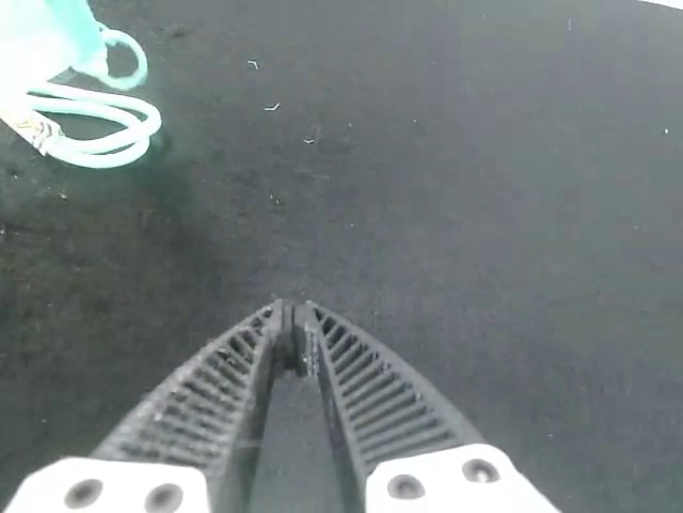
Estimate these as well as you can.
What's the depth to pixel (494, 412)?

191mm.

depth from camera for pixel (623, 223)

251mm.

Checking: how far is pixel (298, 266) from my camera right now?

211mm.

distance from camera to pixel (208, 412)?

88mm.

